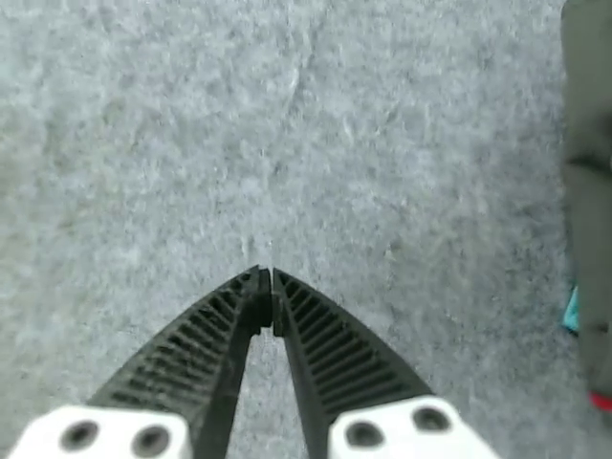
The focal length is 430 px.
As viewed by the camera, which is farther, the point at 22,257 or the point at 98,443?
the point at 22,257

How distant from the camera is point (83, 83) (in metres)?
0.209

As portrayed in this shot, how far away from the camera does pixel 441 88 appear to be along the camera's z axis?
20.7 centimetres

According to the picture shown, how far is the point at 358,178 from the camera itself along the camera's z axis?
198 mm

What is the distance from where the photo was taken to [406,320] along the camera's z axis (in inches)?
7.33

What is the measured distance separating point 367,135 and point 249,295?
11.3 centimetres

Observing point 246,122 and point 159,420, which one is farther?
point 246,122

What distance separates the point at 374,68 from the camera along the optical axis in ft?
0.686

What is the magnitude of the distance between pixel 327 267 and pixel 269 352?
0.044 metres

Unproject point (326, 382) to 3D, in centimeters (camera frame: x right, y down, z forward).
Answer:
(0.5, 3.3, 9.0)

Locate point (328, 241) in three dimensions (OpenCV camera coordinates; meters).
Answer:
(0.012, 0.008, 0.193)

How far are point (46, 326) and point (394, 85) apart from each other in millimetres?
191

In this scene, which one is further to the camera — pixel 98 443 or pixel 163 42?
pixel 163 42

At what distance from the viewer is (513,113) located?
204 millimetres

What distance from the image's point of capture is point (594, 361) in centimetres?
17.9

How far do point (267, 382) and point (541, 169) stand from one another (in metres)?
0.155

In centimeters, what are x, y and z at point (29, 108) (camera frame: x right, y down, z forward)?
(-12.9, -5.5, 20.7)

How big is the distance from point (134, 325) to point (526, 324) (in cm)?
16.8

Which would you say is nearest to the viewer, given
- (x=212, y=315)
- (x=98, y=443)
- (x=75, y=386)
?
(x=98, y=443)

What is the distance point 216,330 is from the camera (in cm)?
10.4

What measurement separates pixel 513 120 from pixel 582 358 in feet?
0.356

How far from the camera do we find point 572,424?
0.178 metres

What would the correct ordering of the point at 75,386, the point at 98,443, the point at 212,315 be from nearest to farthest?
the point at 98,443, the point at 212,315, the point at 75,386
